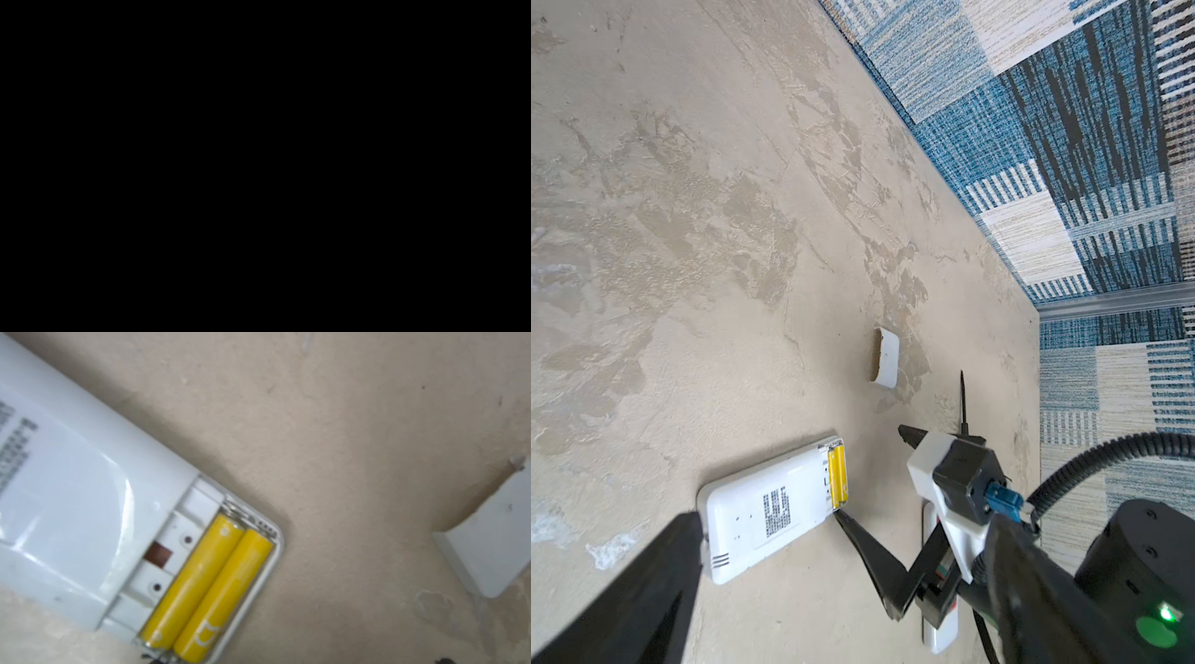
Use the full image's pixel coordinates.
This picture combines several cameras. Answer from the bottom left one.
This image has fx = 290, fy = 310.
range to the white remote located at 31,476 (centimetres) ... 8.4
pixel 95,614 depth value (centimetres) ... 8.6
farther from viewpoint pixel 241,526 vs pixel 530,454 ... pixel 530,454
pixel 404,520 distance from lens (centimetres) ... 11.3
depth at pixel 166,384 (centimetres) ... 10.6
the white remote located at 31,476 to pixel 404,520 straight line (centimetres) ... 12.2
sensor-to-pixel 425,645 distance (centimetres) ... 11.1
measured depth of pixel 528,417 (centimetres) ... 12.3
